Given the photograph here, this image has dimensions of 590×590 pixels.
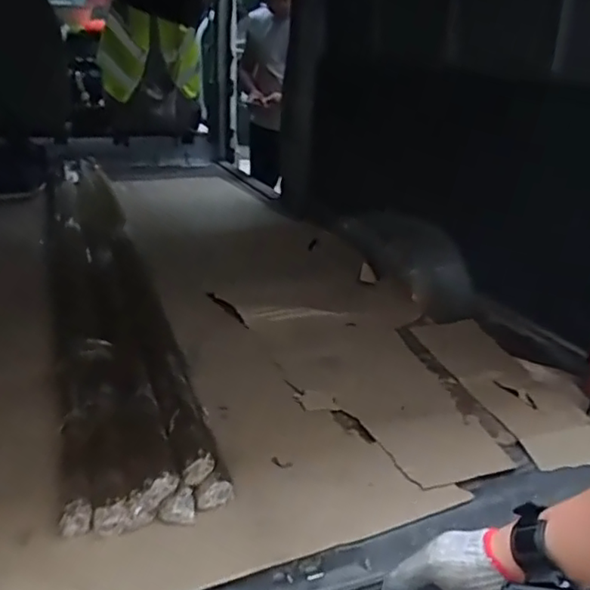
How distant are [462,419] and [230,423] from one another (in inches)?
17.94

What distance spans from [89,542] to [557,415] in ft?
2.926

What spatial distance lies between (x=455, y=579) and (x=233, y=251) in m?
1.700

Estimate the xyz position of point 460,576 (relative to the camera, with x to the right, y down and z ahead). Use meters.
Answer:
(0.151, 0.258, 0.542)

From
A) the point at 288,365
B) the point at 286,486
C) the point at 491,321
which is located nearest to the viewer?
the point at 286,486

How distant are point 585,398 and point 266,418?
2.208ft

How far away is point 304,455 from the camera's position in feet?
3.435

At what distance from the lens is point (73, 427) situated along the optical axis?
3.411 ft

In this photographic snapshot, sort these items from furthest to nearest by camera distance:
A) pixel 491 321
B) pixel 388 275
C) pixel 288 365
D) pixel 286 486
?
pixel 388 275 > pixel 491 321 > pixel 288 365 > pixel 286 486

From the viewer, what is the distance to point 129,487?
902mm

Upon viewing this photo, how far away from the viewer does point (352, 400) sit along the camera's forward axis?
1190 millimetres

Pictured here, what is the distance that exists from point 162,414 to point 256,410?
20.0 cm

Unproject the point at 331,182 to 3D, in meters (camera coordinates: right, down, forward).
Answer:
(0.124, -0.384, 2.053)

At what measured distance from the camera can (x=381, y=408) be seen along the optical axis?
1.166 metres

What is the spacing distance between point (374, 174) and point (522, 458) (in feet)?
3.534

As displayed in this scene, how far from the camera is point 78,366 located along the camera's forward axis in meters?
1.192

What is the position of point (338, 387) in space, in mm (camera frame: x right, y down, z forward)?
(91, 191, 1235)

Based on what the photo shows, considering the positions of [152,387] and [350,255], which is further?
[350,255]

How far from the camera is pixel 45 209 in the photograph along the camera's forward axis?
2290 mm

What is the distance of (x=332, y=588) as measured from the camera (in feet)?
2.770

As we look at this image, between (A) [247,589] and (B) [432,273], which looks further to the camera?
(B) [432,273]

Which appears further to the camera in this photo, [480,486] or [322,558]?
[480,486]

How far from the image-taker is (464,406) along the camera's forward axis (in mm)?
1214
